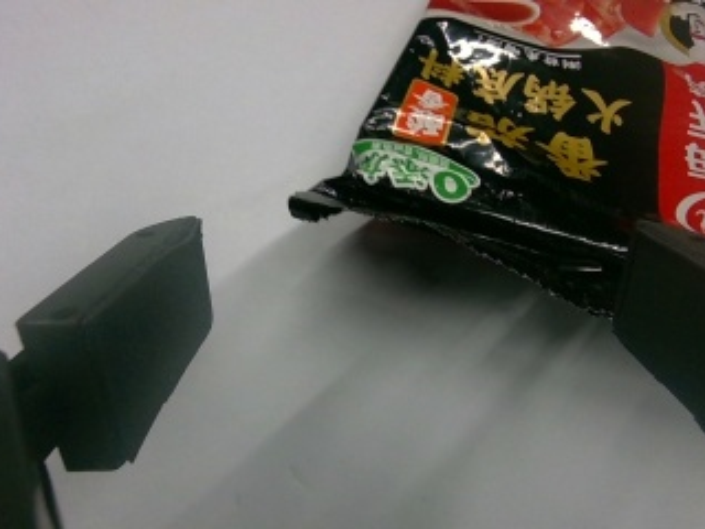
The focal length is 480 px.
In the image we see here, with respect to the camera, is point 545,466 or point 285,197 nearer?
point 545,466

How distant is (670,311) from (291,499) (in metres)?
0.121

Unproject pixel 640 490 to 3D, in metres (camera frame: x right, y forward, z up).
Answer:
(0.093, 0.148, -0.073)

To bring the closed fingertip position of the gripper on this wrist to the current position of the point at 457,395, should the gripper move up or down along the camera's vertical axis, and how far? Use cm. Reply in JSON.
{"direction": "down", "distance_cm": 5.1}

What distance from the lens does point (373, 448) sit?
6.17 inches

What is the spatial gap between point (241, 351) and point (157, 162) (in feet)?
0.314

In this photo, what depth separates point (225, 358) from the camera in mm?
171

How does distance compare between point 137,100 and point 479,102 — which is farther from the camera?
point 137,100

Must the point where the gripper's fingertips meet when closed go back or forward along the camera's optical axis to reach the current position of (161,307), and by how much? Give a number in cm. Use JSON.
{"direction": "back", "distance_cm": 2.5}

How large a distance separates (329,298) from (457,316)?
1.92 inches

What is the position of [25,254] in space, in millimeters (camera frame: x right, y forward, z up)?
(-126, 192, 4)

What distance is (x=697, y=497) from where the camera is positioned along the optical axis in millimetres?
147

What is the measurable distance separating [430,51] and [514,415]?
13.1 centimetres

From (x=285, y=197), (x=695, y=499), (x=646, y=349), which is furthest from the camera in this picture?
(x=285, y=197)

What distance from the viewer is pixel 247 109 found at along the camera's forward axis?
225 millimetres

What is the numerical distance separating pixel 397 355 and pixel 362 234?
52mm

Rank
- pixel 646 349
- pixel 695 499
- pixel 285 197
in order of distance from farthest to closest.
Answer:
pixel 285 197 → pixel 695 499 → pixel 646 349

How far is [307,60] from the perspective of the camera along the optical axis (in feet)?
0.791

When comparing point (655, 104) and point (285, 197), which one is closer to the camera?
point (655, 104)

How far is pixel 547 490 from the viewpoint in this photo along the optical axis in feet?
0.487

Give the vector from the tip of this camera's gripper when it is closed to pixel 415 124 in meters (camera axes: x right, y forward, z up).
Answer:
(0.009, 0.044, 0.040)

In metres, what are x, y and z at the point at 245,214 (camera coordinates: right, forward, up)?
(-0.044, 0.200, 0.020)

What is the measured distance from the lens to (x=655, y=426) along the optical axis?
15.8cm

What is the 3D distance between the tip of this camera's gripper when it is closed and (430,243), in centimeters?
8.9

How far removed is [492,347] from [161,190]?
0.148m

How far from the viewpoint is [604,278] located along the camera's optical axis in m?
0.122

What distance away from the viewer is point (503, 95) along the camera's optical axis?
162 millimetres
